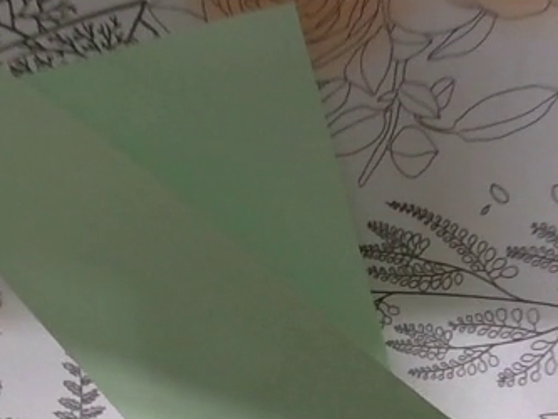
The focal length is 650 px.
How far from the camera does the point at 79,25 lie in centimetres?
12.5

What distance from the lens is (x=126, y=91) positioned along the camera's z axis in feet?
0.412

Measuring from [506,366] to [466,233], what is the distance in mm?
29

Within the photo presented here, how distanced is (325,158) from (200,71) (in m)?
0.029

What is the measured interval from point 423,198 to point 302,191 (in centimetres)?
2.4

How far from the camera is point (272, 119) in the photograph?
12.7 cm

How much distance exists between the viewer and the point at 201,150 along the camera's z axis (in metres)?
0.127

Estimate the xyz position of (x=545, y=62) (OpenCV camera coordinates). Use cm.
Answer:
(5.0, -2.8, 12.8)

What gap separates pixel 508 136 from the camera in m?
0.130

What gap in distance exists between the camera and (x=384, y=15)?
0.126 meters

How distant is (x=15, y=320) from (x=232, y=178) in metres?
0.054

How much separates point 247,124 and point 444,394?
69 mm

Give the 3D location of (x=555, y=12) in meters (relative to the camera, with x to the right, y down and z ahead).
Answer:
(0.051, -0.037, 0.127)

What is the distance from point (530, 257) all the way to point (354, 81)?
0.050 metres

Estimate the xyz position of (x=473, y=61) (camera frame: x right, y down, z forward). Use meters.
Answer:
(0.037, -0.028, 0.128)

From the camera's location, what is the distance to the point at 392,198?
0.131m

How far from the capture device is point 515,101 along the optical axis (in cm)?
12.9

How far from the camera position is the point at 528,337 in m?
0.135
